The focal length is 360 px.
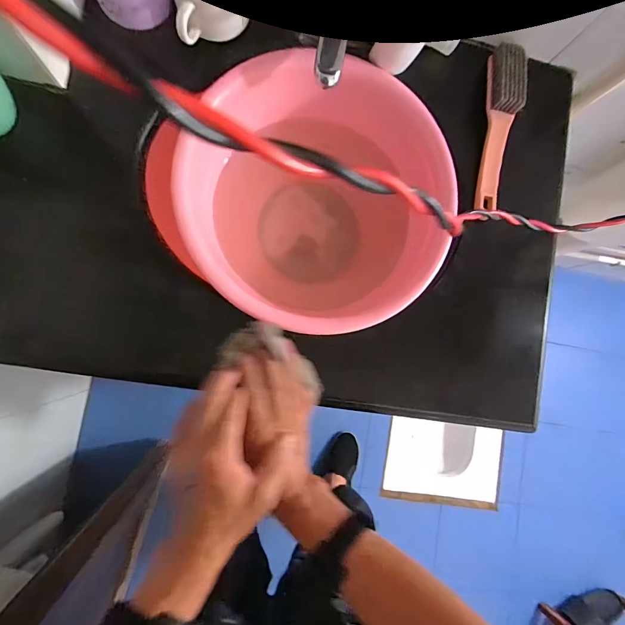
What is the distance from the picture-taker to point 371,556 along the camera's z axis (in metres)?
0.325

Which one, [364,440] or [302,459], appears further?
[364,440]

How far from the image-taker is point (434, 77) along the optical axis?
0.541m

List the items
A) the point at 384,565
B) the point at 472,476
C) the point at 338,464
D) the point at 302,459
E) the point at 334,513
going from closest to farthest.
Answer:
the point at 384,565 → the point at 334,513 → the point at 302,459 → the point at 338,464 → the point at 472,476

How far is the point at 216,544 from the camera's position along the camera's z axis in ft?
1.038

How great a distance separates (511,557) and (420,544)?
343mm

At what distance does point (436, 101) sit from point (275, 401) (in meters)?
0.503

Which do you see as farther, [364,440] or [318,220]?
[364,440]

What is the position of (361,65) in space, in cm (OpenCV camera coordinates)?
(6.2, -31.5, 46.3)

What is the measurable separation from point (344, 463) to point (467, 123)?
99.9cm

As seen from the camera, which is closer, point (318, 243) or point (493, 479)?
point (318, 243)

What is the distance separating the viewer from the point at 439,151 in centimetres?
48.5

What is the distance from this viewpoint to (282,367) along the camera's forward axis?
39.9 cm

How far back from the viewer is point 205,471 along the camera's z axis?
328mm

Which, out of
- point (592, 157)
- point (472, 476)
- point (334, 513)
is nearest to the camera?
point (334, 513)

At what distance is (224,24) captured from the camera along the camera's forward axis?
1.373 feet

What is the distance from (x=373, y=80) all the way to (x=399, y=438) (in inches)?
51.13

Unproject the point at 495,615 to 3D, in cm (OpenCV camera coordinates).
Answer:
(60.9, 100.9, 120.6)

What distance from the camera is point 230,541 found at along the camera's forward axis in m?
0.323

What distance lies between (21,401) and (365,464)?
0.966 metres

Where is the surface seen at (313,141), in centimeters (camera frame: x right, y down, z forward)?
(0.2, -26.1, 55.2)

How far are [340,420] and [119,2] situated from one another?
115.4 cm

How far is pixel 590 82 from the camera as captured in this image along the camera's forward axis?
0.524m
